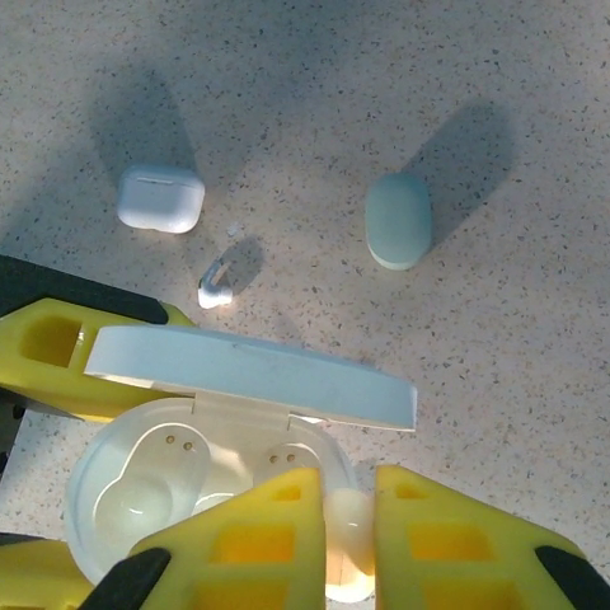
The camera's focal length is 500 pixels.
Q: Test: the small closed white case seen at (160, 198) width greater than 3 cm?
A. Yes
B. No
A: A. Yes
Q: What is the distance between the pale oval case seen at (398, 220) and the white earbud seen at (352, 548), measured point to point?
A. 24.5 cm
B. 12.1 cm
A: A. 24.5 cm
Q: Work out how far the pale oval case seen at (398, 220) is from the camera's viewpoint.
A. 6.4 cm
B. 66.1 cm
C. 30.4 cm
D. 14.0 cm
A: C. 30.4 cm
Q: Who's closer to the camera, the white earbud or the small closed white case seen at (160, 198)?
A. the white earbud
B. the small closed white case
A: A. the white earbud
